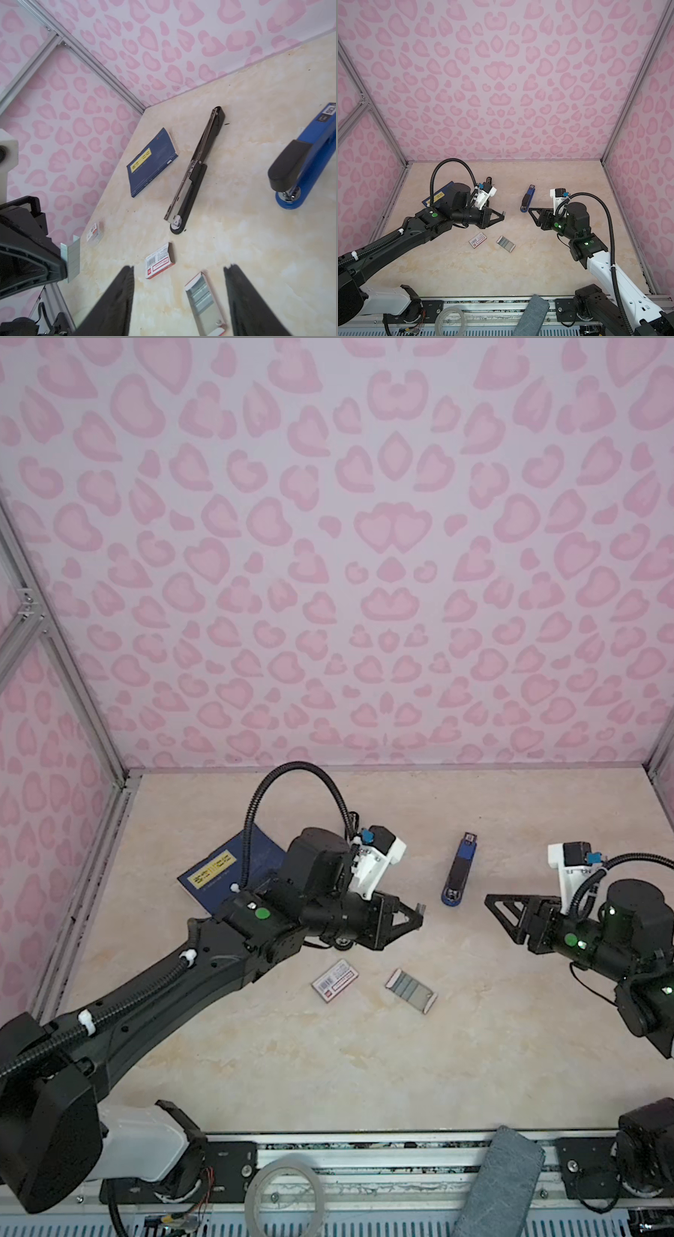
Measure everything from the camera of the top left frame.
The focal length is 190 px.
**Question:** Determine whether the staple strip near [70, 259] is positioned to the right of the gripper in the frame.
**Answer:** no

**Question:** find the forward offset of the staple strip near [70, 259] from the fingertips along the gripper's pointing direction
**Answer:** Estimated 4.7 centimetres.

